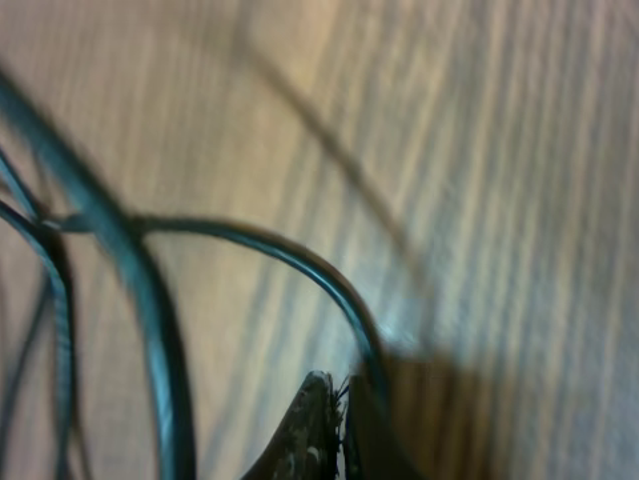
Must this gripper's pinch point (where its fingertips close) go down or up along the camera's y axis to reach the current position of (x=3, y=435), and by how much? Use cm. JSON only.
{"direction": "down", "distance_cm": 4.0}

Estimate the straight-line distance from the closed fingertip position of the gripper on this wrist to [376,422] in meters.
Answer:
0.026

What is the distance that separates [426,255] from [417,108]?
4.0 centimetres

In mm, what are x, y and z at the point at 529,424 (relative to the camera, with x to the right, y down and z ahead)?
(48, 42, 96)

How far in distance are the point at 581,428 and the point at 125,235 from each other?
0.483ft

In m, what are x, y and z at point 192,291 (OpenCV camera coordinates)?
(-0.040, 0.016, 0.140)

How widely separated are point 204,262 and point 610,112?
119mm

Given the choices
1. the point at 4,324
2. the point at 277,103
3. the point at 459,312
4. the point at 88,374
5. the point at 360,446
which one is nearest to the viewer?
the point at 360,446

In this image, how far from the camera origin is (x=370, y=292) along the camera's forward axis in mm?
116

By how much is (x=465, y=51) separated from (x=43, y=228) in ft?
0.544

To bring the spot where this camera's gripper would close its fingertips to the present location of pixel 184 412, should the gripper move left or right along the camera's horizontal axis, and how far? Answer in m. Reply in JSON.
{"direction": "left", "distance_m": 0.047}

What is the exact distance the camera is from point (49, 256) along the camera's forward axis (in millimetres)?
170

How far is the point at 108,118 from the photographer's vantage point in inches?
6.56

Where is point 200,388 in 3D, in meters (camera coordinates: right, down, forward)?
(-0.036, 0.046, 0.135)

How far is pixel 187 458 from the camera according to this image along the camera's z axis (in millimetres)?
134

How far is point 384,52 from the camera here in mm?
122

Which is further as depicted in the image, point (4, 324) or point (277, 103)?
point (4, 324)

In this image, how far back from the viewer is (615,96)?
96mm

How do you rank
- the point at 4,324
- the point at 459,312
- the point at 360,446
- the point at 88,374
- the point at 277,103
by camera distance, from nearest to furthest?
the point at 360,446
the point at 459,312
the point at 277,103
the point at 88,374
the point at 4,324

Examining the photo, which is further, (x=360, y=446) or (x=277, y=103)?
(x=277, y=103)

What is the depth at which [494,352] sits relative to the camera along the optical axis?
0.101 metres

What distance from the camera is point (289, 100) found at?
0.133 meters

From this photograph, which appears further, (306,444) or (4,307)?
(4,307)

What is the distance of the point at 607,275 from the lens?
0.093 meters

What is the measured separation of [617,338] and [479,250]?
3.5 centimetres

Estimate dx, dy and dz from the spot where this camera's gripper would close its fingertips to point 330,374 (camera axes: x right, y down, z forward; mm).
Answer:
(-2, 2, 23)

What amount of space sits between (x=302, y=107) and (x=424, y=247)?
0.057 metres
